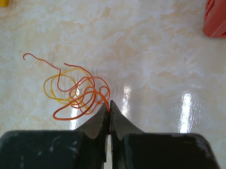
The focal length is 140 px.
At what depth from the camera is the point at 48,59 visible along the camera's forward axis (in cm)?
27.0

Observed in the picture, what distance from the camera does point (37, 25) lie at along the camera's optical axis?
283 mm

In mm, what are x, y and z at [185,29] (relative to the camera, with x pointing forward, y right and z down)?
(206, 110, -85)

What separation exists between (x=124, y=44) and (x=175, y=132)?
0.158 m

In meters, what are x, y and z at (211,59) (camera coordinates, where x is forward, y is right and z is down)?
(0.194, 0.140, -0.037)

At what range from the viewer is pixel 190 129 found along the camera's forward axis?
196 mm

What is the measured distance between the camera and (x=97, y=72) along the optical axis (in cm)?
24.0

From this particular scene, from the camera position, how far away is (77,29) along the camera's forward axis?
0.256 metres

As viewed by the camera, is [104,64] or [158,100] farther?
[104,64]

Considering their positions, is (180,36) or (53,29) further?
(53,29)

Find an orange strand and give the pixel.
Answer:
(92, 92)

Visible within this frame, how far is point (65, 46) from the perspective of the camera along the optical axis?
0.857 ft

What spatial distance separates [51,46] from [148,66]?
0.190m

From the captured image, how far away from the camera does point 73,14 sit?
26.1 centimetres

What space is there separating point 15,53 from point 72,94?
0.168m

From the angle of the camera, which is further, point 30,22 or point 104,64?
point 30,22

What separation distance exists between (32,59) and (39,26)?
69mm

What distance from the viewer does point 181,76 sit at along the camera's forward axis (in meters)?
0.203
